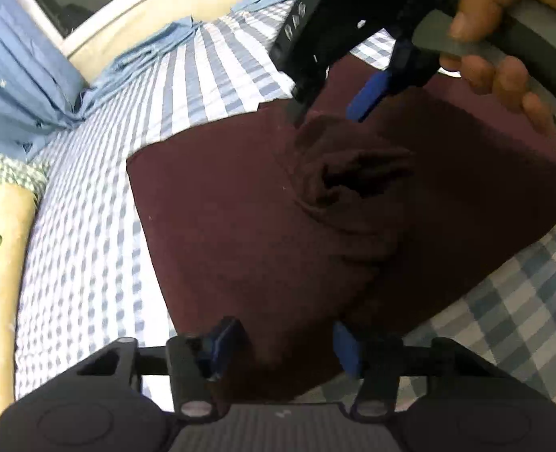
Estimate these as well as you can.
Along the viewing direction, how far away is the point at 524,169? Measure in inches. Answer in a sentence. The distance from the camera to the point at 524,169 is 7.1 in.
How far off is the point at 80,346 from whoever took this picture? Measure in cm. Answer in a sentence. The z-distance from the camera to the point at 80,346 is 28.3 cm.
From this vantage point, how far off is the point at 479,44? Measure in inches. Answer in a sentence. In this image, the depth of the point at 479,44 is roughly 3.9 in.
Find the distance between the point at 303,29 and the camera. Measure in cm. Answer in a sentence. From the viewpoint of this photo, the point at 303,29 is 13.4 cm away.
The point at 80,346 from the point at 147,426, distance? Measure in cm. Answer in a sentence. In the real scene, the point at 80,346 and the point at 147,426 are separated by 33.3 cm, point to point.
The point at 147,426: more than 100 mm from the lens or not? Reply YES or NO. NO
